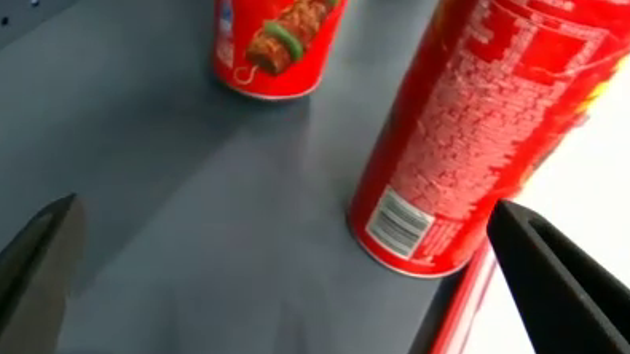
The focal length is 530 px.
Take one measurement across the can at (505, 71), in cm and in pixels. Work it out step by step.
Physical span ≈ 6.2 cm
Opposite edges: (433, 17), (576, 125)
Span in pixels = √((576 - 433)² + (125 - 17)²) = 179 px
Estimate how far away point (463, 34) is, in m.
0.173
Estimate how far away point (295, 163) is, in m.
0.289
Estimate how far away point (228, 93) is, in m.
0.319
